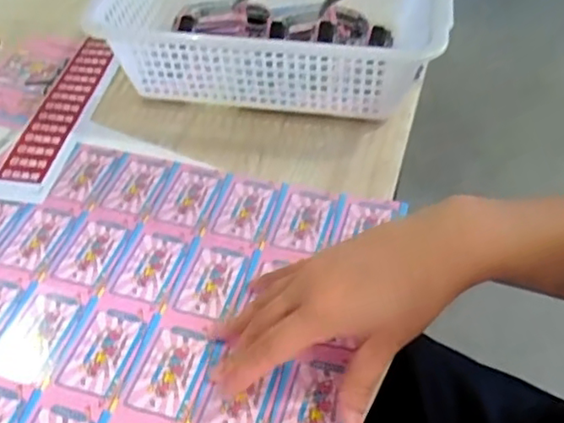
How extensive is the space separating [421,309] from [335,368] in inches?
3.40

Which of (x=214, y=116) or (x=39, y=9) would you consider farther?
(x=39, y=9)

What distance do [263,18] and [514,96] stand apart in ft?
4.51

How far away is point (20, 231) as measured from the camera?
1.770 feet

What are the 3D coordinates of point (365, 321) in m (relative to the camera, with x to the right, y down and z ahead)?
(0.052, 0.068, 0.384)

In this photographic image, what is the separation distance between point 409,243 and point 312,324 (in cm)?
8.0

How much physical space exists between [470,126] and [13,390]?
1.65m

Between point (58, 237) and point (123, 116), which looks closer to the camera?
point (58, 237)

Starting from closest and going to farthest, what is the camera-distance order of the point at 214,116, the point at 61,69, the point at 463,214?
the point at 463,214
the point at 214,116
the point at 61,69

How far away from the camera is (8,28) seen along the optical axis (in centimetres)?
75.9

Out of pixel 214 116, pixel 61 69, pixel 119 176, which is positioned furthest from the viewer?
pixel 61 69

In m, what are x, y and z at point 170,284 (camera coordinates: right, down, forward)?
(-0.092, 0.060, 0.500)

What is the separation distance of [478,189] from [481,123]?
8.56 inches

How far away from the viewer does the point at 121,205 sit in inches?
22.13

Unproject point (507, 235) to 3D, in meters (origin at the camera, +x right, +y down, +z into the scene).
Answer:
(0.147, 0.016, 0.408)

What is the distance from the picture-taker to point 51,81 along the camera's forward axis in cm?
70.7

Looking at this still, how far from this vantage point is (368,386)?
388 millimetres

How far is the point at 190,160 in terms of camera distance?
60.1 centimetres

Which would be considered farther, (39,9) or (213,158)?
(39,9)

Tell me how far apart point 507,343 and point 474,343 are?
35 mm

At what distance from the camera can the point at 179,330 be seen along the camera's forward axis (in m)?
0.47

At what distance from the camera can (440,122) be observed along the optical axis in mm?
1773

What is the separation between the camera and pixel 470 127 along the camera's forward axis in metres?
1.84
